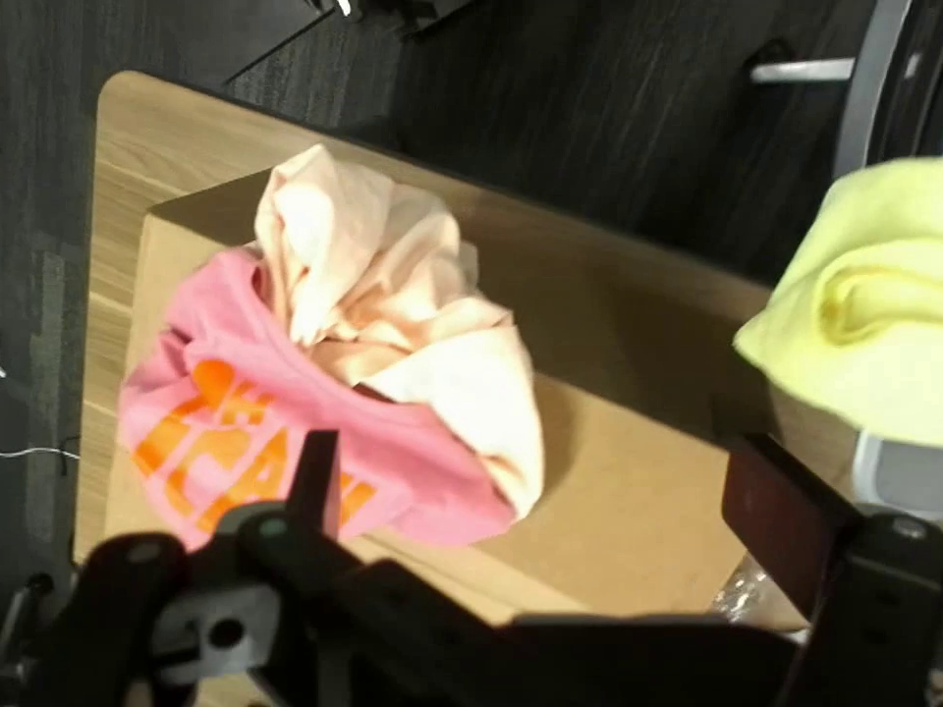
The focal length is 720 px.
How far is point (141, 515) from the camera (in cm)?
62.5
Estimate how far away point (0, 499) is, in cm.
234.3
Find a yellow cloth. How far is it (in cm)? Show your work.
Pixel: (927, 304)
Endpoints: (879, 165), (879, 437)
Span in the image = 437 - 165 = 272 px
Actual span ≈ 11.4 cm
Distance = focal length × actual span / span in the image = 720 × 11.4 / 272 = 30.2 cm
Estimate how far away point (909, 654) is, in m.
0.081
